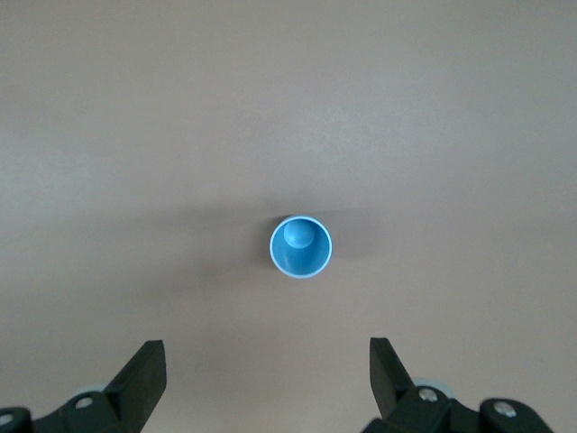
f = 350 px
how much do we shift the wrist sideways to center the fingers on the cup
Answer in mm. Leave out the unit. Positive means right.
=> +31
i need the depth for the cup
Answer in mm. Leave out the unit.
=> 550
